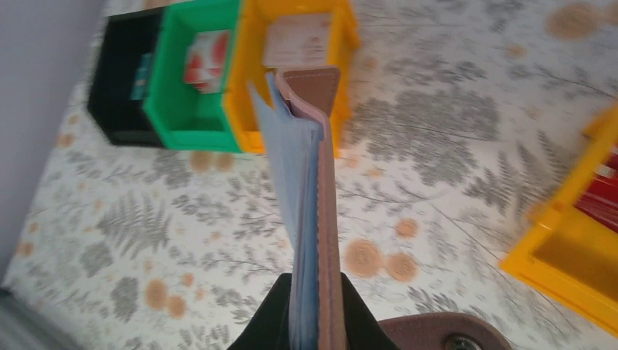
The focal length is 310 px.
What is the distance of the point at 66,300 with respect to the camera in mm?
488

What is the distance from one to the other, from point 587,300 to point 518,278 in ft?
0.137

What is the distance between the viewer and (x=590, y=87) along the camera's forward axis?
28.0cm

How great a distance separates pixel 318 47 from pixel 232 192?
8.08 inches

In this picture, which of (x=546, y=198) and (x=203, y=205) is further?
(x=203, y=205)

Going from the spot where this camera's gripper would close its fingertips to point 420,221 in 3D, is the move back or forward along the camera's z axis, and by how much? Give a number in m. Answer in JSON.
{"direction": "forward", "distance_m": 0.219}

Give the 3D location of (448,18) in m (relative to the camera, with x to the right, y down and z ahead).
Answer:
(0.152, -0.175, 0.341)

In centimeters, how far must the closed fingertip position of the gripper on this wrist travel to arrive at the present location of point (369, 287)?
24.7

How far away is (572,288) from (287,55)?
0.340m

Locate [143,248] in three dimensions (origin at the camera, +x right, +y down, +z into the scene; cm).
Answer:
(-23.9, 10.1, 44.6)

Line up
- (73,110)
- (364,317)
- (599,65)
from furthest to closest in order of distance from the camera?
1. (73,110)
2. (599,65)
3. (364,317)

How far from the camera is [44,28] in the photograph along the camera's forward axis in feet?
1.821

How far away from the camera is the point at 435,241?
30.6 cm

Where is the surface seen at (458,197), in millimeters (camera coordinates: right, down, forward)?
(145, 19, 305)

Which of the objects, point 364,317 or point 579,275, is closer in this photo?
point 364,317

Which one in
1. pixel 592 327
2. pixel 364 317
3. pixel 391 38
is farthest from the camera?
pixel 391 38

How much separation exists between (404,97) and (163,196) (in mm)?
352

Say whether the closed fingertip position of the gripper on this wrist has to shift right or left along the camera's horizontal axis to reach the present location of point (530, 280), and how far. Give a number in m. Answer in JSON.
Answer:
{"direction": "right", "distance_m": 0.172}

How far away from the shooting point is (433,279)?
30.0 centimetres

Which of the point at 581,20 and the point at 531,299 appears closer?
the point at 531,299

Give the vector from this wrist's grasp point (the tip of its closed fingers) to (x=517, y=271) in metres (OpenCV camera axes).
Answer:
(0.163, 0.041, 0.152)

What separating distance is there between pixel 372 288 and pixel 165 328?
0.283 meters

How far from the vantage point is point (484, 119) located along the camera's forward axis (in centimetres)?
30.9

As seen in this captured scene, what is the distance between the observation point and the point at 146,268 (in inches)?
17.25

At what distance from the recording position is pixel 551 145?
11.17 inches

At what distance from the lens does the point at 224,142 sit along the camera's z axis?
1.236ft

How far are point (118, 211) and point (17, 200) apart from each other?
271 millimetres
